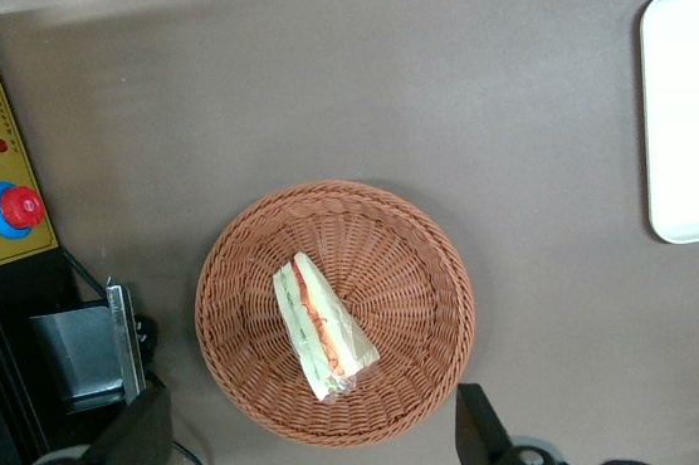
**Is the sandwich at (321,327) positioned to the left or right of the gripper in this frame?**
left

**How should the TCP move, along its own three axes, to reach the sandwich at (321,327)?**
left by 1.7 inches, down by 3.6 inches and forward by 11.6 inches

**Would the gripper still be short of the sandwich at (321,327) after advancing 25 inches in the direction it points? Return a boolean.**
false

